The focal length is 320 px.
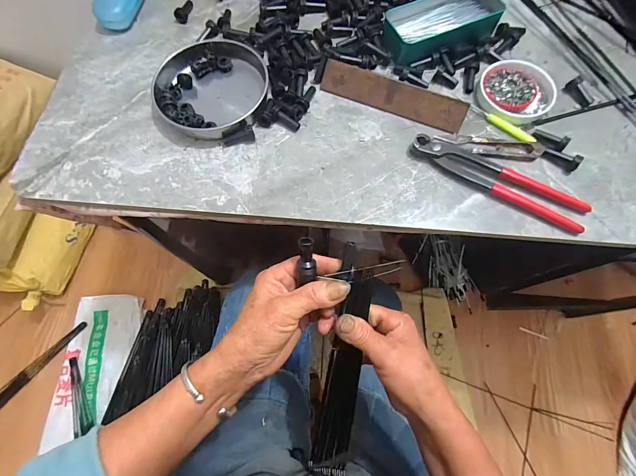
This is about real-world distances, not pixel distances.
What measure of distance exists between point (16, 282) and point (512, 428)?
1595 mm

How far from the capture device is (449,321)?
3.471 feet

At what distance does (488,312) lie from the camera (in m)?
1.069

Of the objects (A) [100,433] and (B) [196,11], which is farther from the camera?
(B) [196,11]

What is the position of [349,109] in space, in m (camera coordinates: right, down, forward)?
(0.041, -0.165, 0.408)

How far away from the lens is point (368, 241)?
114.3 centimetres

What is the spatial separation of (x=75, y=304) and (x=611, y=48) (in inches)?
60.17

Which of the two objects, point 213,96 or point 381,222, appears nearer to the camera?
point 381,222

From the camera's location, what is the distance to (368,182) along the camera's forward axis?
36.8 centimetres

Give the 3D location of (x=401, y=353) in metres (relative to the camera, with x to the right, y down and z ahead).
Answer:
(0.072, 0.099, 0.271)

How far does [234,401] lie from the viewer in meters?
0.275

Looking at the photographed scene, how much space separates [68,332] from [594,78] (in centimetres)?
150.5

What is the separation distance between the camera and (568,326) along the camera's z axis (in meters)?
1.079

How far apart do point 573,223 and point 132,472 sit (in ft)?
1.521

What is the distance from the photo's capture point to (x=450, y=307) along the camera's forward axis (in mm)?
1070

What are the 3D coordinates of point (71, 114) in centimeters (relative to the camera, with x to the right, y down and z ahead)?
(-31.9, -16.0, 41.1)

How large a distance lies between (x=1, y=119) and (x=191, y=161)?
896 mm

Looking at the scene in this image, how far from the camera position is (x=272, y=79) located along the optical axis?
41.4 cm

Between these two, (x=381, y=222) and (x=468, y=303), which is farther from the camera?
(x=468, y=303)

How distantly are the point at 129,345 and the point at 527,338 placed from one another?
131.9 cm

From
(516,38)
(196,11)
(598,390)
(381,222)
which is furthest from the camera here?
(598,390)

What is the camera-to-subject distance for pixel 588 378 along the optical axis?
1.033 metres

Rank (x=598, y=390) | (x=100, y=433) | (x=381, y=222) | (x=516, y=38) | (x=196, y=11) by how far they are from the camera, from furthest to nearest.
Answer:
(x=598, y=390)
(x=196, y=11)
(x=516, y=38)
(x=381, y=222)
(x=100, y=433)
